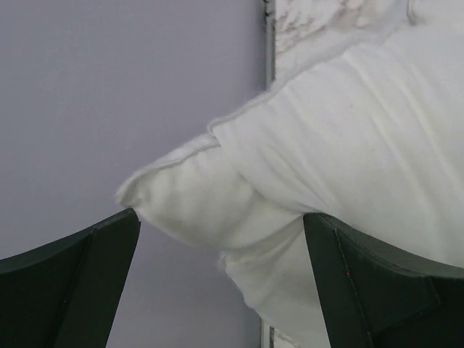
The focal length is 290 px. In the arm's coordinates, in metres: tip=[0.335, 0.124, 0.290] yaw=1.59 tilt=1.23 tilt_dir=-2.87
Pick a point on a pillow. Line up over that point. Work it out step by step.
Pillow: pixel (191, 193)
Where the gripper would land: (220, 213)
Error right in the picture: about 0.000 m
Error up in the picture: about 0.006 m
Picture right, in the arm's axes = (cos(yaw), sin(yaw)) = (cos(1.59), sin(1.59)) = (-0.019, 1.000)
Picture up, in the arm's axes = (-sin(yaw), cos(yaw)) = (-1.000, -0.019)
Move = error right * picture right + error up * picture up = 0.000 * (-0.019, 1.000) + 0.006 * (-1.000, -0.019) = (-0.006, 0.000) m
New position = tip + move = (0.335, 0.124) + (-0.006, 0.000) = (0.329, 0.124) m
Distance to move = sqrt((-0.006)^2 + 0.000^2) = 0.006 m
Lined up already (within 0.02 m)? 0.006 < 0.02, so yes
